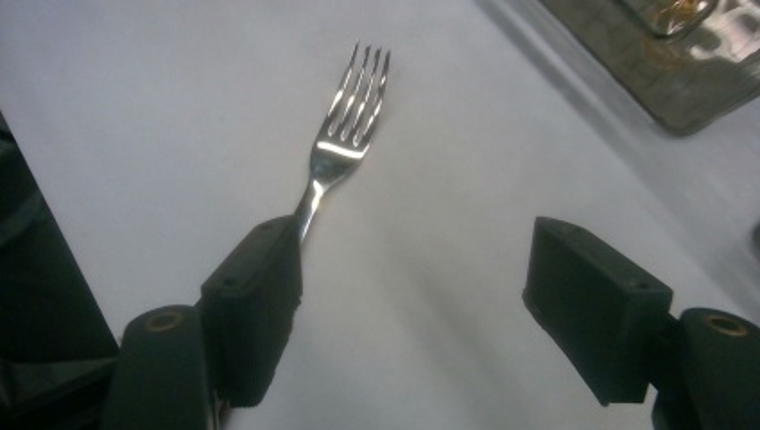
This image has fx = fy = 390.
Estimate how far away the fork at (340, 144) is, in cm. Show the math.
True size ≈ 2.4 cm
Endpoints: (318, 136), (365, 154)
Size in the image = sqrt((365 - 318)^2 + (154 - 136)^2) = 50 px
Depth = focal length * true size / size in the image = 390 * 2.4 / 50 = 18.7 cm
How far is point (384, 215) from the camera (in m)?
0.17
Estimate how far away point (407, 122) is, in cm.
18.1
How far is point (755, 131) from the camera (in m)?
0.17
